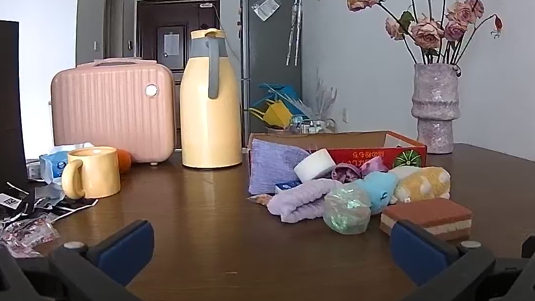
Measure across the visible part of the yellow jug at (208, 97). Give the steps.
True size ≈ 13.3 cm
Edge pixels: (179, 99), (238, 97)
Size in the image = √((238 − 179)² + (99 − 97)²) = 59 px
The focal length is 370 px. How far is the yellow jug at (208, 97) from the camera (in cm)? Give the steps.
Depth = focal length × true size / size in the image = 370 × 13.3 / 59 = 83.4 cm
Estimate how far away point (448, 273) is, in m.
0.075
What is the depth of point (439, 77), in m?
0.895
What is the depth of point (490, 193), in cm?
56.2
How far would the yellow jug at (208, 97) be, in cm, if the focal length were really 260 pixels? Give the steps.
Depth = focal length × true size / size in the image = 260 × 13.3 / 59 = 58.6 cm
